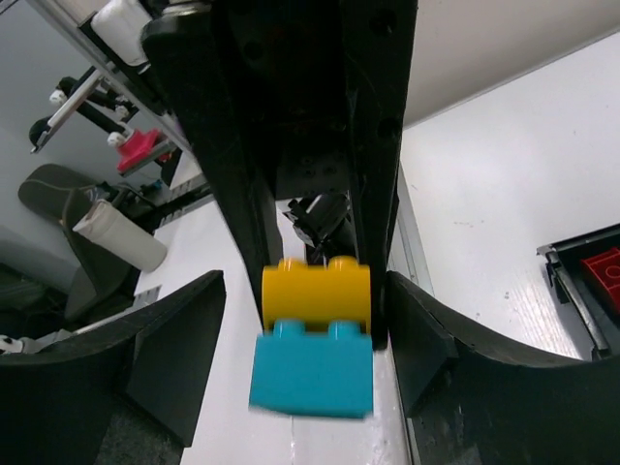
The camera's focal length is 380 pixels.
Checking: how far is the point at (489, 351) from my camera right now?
3in
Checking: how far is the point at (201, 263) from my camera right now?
32in
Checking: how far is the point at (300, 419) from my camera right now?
19in
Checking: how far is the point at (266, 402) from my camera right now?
4in
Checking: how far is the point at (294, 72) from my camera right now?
5in
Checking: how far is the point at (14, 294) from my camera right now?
104in
